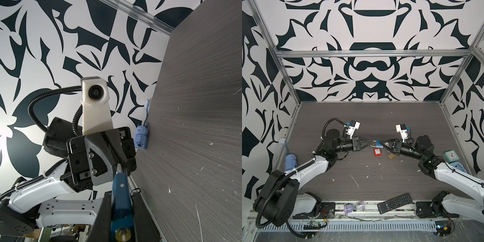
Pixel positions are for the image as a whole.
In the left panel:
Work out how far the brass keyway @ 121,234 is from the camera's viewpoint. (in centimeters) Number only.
6.1

